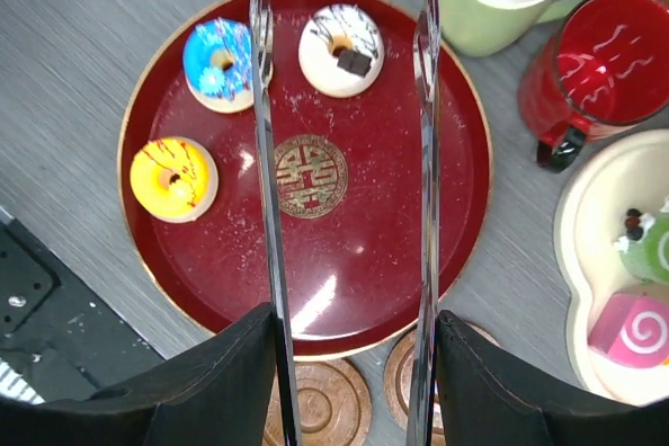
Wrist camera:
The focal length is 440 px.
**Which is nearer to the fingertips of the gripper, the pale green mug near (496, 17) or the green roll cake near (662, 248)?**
The pale green mug — that one's closer.

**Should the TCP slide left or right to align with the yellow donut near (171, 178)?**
Going by the photo, left.

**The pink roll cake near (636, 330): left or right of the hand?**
Right, judging by the image.

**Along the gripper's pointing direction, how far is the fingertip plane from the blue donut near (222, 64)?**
Close to 26.5 centimeters.

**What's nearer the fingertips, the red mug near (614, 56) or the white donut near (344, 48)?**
It's the white donut.

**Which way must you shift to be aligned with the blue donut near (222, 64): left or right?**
Hmm, left.

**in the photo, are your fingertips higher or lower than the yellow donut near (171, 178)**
The fingertips are lower in the photo.

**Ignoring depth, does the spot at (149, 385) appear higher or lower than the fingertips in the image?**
The spot at (149, 385) is lower in the image.

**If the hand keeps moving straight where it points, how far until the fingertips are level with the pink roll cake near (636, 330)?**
Approximately 9.6 centimeters.

